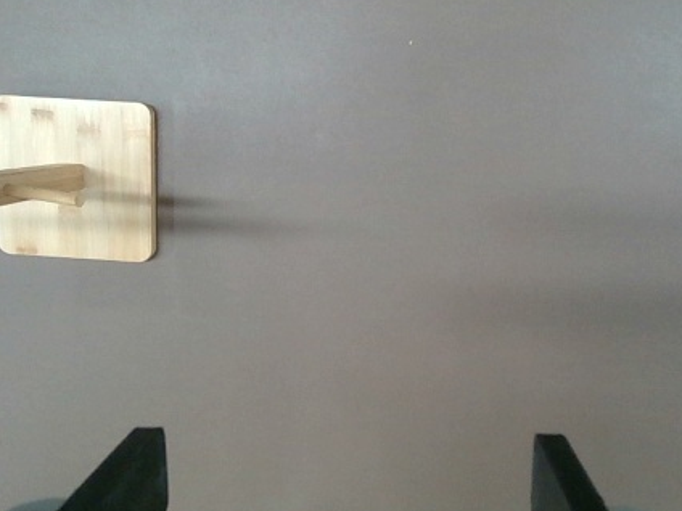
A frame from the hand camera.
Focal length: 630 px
The estimated depth of the spot at pixel [73, 150] from the camera is twenty-five inches.
Looking through the camera, the spot at pixel [193, 50] is about twenty-four inches away.
The spot at pixel [330, 293] has a depth from the camera of twenty-six inches.
Relative to the camera, the spot at pixel [346, 55] sits at a depth of twenty-four inches.
As far as I can tell, the spot at pixel [58, 315] is twenty-seven inches from the camera.
The distance from the spot at pixel [517, 232] to the spot at pixel [58, 315] is nineteen inches.
The distance between the lens and the spot at pixel [621, 482] is twenty-six inches.
In this image, the depth of the spot at pixel [517, 232] is roughly twenty-four inches.
